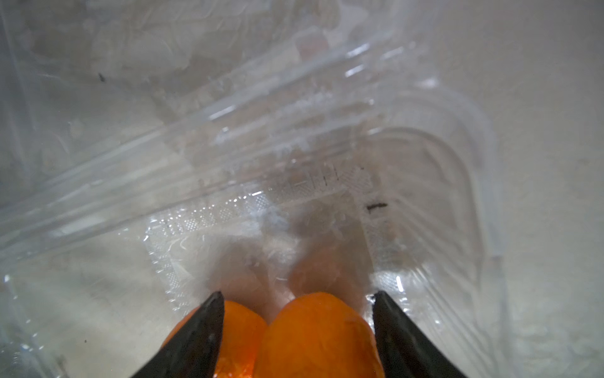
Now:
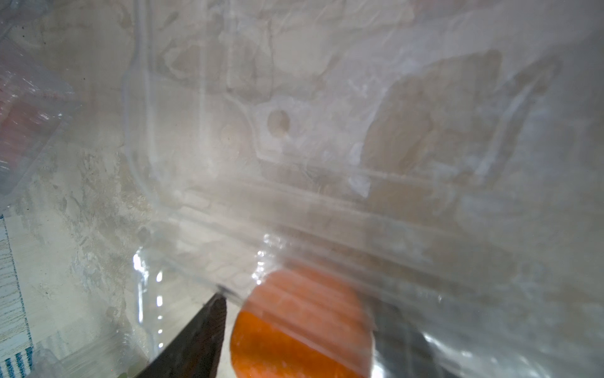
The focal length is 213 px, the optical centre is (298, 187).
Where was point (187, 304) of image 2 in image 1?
[82, 299]
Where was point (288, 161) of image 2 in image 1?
[166, 144]
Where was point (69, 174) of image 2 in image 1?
out of view
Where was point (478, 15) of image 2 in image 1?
[289, 32]
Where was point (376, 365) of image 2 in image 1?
moved
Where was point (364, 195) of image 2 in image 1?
[231, 170]
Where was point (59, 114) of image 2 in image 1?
out of view
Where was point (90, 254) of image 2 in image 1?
out of view
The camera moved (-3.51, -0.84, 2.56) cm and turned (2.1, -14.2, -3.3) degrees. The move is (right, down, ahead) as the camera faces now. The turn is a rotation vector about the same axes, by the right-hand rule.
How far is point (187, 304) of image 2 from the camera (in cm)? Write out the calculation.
Match in image 1: (82, 299)
Lens distortion: small, but non-square pixels can throw off triangulation
Depth by eye ~ 16.1 cm
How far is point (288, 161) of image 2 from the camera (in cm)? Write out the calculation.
Match in image 1: (166, 144)
Lens distortion: small
With the camera's turn undone = (166, 144) rotated by (-2.1, 14.2, 3.3) degrees = (233, 151)
Shift in x = 233 - 288 = -55 px
Pixels from centre = 233 - 298 = -65 px
Depth = (focal length * move right - pixels from centre * move ahead) / shift = (213 * (-3.51) - (-65) * 2.56) / (-55) = (-747.63 - (-166.4)) / (-55) = -581.23 / (-55) = 10.6 cm
